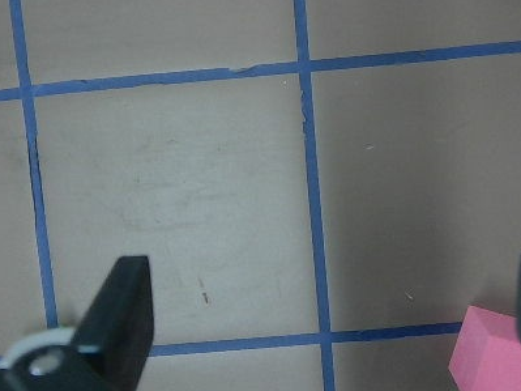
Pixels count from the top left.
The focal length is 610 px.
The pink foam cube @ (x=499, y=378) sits 38 cm from the gripper's fingertips.
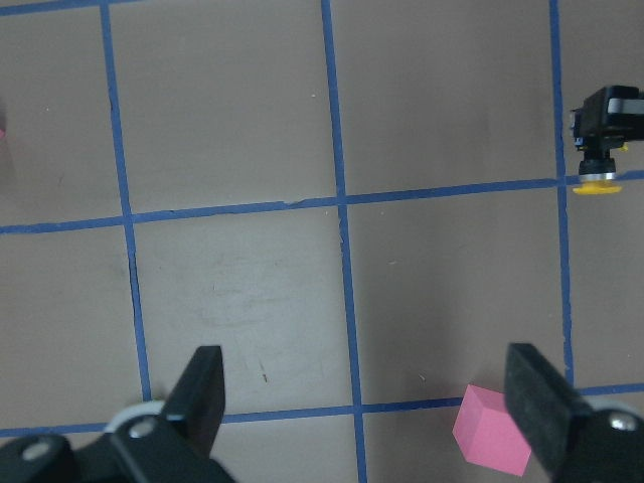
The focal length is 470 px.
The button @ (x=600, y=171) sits 30 cm from the gripper's fingertips.
